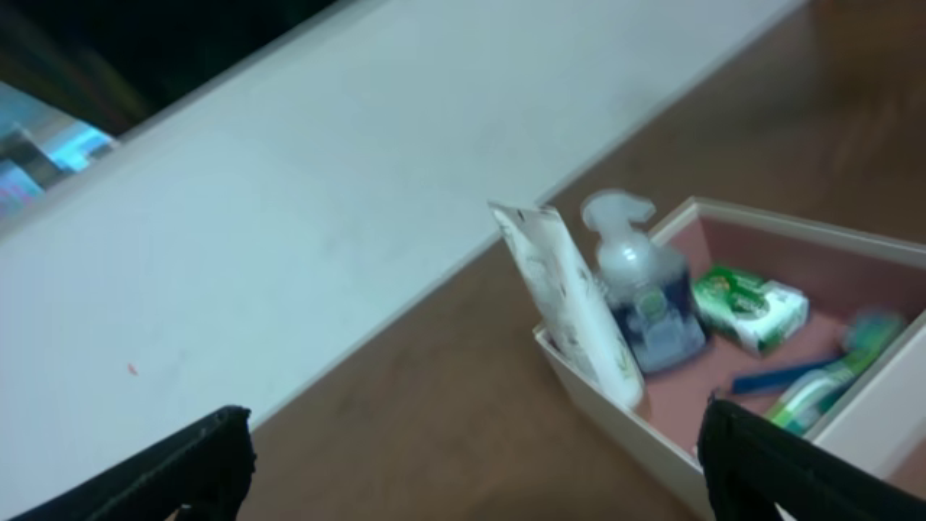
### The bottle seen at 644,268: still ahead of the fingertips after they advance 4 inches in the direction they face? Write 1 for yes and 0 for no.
1

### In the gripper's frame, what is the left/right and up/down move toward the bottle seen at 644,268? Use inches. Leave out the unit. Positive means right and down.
(+5.1, +3.3)

